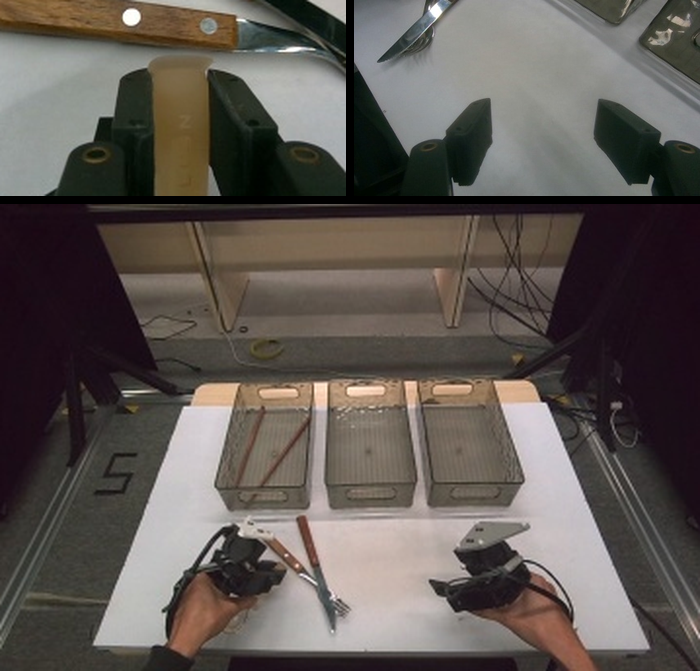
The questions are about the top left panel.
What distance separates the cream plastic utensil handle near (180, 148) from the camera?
3.6 inches

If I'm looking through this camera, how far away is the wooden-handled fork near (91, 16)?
4.6 inches

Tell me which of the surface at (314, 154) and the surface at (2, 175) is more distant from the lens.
the surface at (2, 175)

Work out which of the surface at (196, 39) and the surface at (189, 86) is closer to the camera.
the surface at (189, 86)

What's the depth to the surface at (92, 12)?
4.6 inches

